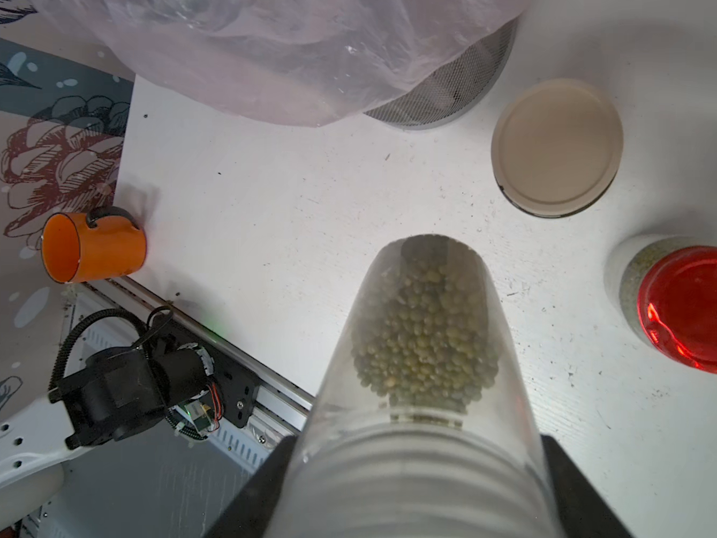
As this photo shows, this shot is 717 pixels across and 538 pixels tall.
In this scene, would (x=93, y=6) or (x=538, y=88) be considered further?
(x=538, y=88)

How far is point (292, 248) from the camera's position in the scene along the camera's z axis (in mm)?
465

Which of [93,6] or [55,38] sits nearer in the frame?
[93,6]

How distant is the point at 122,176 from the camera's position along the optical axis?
61.1 cm

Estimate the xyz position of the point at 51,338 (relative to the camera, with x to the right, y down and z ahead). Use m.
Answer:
(-0.510, 0.106, 0.708)

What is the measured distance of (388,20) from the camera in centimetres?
15.2

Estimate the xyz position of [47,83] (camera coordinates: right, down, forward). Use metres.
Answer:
(-0.427, -0.243, 0.565)

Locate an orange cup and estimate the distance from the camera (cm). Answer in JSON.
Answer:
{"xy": [92, 248], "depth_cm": 52.7}

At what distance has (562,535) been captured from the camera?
0.202ft

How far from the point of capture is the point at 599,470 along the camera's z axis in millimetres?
314

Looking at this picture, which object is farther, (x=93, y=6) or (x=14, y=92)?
(x=14, y=92)

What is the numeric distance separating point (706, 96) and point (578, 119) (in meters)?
0.159

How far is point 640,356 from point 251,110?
35.3cm

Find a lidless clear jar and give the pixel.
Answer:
(427, 375)

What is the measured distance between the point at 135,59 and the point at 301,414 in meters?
0.400

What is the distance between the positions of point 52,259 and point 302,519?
630mm

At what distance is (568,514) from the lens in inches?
2.60

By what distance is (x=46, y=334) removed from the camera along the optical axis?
27.58 inches

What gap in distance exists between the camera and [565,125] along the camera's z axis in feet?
0.676
